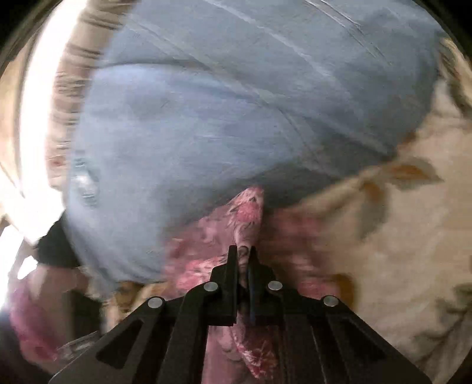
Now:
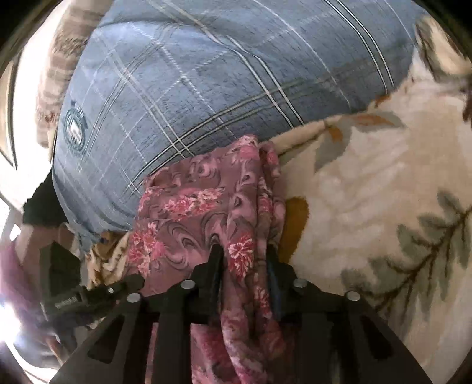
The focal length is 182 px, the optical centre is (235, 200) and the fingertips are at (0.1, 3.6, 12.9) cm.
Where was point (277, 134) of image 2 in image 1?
[309, 194]
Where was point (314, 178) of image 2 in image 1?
[360, 251]
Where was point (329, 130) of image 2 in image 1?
[367, 189]
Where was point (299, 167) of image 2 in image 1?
[342, 236]
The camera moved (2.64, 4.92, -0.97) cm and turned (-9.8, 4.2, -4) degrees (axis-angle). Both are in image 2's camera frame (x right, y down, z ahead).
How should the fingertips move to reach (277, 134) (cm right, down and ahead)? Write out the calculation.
Same point in image 1: (309, 194)
Lens distortion: too large to triangulate
Estimated depth ≈ 23.1 cm
Right of the camera ≈ 5.6 cm
Down from the camera ≈ -8.9 cm
Offset = (right, down, depth) - fingertips = (5.6, -8.9, 23.1) - (0.1, 3.6, 12.9) = (5.5, -12.5, 10.2) cm
If I closed now, would that point be between the fingertips? no
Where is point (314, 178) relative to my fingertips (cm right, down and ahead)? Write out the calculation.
Same point in image 1: (360, 251)
Lens distortion: too large to triangulate
Estimated depth ≈ 15.3 cm
Right of the camera ≈ 7.1 cm
Down from the camera ≈ -2.0 cm
Offset = (right, down, depth) - fingertips = (7.1, -2.0, 15.3) - (0.1, 3.6, 12.9) = (7.0, -5.6, 2.4) cm
If I closed now, would that point be between the fingertips? no
